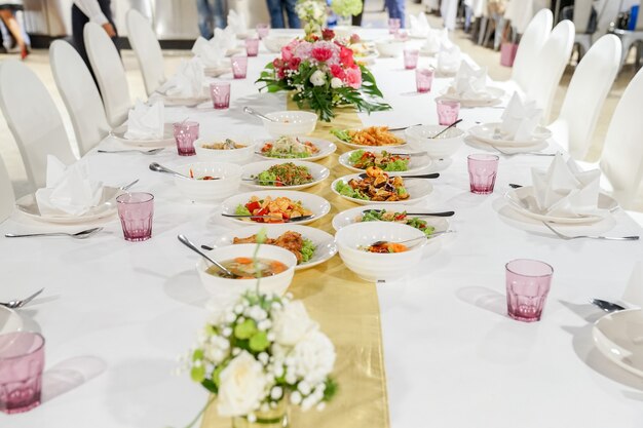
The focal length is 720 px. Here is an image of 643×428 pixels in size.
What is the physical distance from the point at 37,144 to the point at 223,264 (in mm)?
1496

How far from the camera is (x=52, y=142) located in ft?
8.61

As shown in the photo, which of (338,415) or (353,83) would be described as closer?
(338,415)

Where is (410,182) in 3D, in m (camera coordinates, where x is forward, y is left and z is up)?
(1.79, -0.22, 0.08)

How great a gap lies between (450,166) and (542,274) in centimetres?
86

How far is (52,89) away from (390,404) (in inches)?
241

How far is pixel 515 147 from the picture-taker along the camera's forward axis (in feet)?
7.23

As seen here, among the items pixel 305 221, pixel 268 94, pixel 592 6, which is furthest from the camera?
pixel 592 6

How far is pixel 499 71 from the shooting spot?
7.16 m

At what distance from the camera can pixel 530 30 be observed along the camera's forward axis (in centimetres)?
377

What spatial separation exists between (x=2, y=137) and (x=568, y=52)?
3.84 meters

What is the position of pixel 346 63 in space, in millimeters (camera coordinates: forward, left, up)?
(2588, -90, 542)

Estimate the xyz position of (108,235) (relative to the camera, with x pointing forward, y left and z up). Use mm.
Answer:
(1557, 460, -47)

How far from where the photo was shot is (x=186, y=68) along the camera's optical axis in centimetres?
284

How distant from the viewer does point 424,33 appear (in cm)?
430

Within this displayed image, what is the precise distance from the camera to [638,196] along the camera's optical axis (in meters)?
3.89

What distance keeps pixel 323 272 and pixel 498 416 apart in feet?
1.64

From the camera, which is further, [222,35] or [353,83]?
[222,35]

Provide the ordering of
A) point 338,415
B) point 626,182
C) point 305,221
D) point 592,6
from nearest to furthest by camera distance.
point 338,415 → point 305,221 → point 626,182 → point 592,6

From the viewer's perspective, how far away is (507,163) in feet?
6.82

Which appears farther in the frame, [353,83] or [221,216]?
[353,83]

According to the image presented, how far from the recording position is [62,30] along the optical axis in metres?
8.33

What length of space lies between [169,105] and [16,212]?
1187 mm
